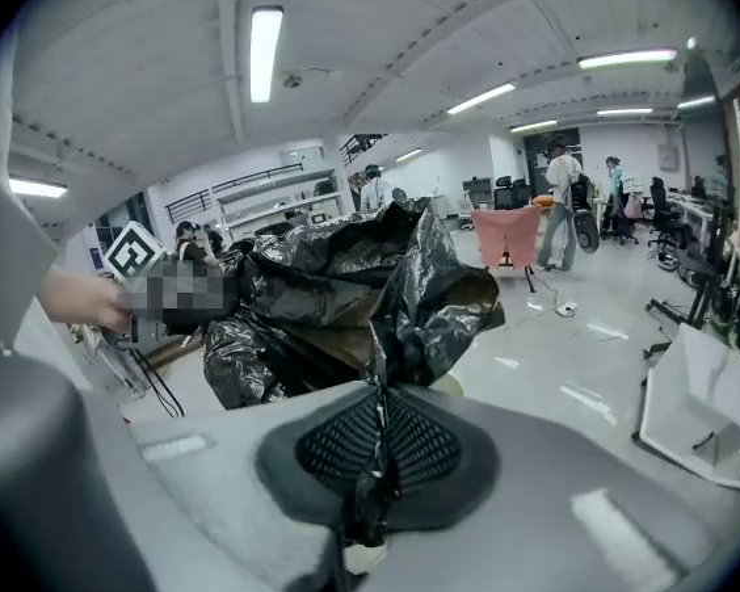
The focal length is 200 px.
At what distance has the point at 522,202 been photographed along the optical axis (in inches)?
115.29

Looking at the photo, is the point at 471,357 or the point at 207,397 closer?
the point at 471,357

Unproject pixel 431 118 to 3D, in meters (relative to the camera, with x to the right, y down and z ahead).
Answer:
(1.389, -4.141, 3.543)

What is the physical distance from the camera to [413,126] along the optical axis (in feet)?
12.02

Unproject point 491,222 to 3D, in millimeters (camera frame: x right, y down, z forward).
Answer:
(1103, -666, 1558)

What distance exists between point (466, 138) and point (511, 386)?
595.2 cm

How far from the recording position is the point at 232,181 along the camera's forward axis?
6.70 metres

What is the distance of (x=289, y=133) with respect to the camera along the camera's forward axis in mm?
2736

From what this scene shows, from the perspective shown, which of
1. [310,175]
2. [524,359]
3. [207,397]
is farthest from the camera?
[310,175]

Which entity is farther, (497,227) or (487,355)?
(497,227)

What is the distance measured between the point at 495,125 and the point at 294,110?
194.35 inches

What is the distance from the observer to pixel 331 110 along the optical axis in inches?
103.76

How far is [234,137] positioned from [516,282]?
465.9cm

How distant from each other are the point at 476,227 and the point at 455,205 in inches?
176.84

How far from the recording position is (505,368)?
1.10 metres

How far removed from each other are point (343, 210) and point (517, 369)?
3.47 m

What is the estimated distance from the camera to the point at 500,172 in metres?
4.14

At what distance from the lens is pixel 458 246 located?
12.628 ft

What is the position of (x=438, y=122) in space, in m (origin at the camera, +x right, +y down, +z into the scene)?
(1.536, -3.948, 3.464)

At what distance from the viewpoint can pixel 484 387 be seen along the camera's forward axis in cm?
103.9

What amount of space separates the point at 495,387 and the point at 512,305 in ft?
3.28

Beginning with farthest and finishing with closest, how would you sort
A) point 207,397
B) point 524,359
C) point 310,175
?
point 310,175 → point 207,397 → point 524,359
